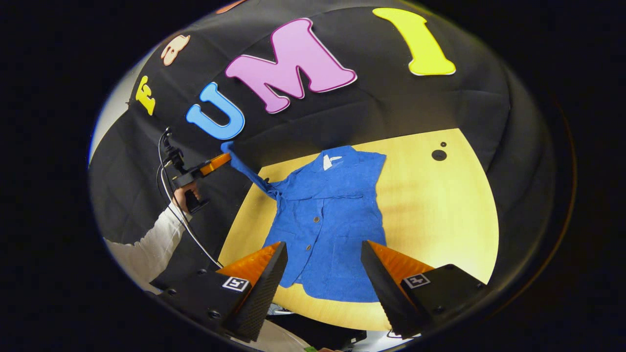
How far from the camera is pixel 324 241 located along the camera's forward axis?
17.35 inches

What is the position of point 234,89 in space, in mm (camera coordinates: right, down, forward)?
(-299, -388, 440)

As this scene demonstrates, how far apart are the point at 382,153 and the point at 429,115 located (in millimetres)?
259

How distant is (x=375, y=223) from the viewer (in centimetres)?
38.7

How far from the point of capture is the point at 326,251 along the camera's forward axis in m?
0.41

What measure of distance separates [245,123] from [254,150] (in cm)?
21.8

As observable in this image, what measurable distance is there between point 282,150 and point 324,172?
28.4 cm

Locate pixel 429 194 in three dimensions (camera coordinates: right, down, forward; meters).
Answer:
(0.324, 0.047, 0.357)

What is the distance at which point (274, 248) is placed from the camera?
124 mm

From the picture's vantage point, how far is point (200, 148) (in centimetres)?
80.7

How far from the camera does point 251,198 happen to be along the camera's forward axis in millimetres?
870

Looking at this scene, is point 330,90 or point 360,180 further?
point 360,180

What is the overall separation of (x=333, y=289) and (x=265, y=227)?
1.404 ft

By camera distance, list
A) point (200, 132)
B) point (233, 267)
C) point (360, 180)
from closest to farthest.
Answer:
point (233, 267) < point (360, 180) < point (200, 132)

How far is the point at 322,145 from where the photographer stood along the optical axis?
2.348 feet

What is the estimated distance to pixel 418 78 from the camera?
28.4 centimetres

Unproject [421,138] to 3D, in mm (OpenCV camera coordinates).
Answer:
(419, -185, 492)

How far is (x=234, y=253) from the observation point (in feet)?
2.06

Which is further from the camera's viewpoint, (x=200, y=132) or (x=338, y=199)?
(x=200, y=132)

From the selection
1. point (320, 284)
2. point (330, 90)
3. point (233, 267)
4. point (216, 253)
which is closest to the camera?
point (233, 267)

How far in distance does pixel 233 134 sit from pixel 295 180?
41.8 centimetres

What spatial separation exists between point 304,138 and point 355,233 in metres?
0.50

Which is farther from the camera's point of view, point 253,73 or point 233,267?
point 253,73
